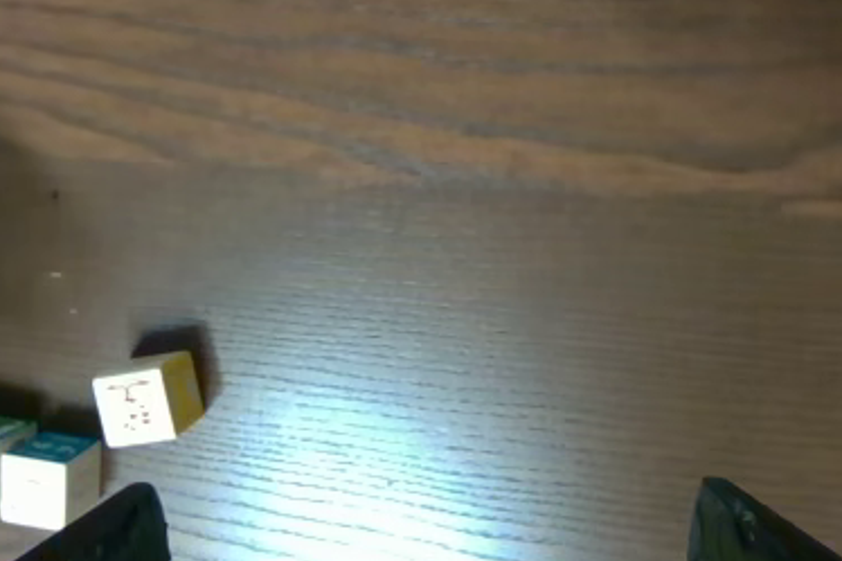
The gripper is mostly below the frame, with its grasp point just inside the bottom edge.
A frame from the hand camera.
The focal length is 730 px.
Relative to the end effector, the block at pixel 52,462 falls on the left.
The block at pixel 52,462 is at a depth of 0.304 metres.
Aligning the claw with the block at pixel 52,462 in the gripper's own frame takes 0.152 metres to the left and 0.126 metres down.
